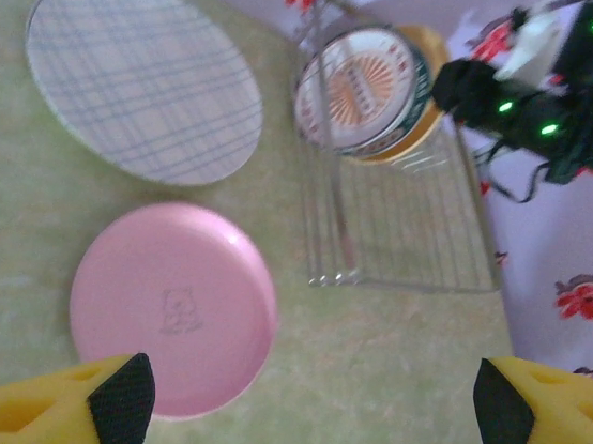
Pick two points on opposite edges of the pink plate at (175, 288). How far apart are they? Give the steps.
True span ≈ 19.7 cm
Edges: (93, 244), (259, 368)
Span in the image = sqrt((259 - 93)^2 + (368 - 244)^2) = 207 px
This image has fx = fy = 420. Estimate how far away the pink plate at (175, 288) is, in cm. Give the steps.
Distance from the camera = focal length * true span / span in the image = 420 * 19.7 / 207 = 40.0 cm
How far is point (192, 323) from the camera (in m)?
0.415
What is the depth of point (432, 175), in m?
0.817
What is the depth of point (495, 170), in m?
0.968
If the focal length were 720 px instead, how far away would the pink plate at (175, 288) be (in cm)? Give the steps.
Distance from the camera = focal length * true span / span in the image = 720 * 19.7 / 207 = 68.5 cm
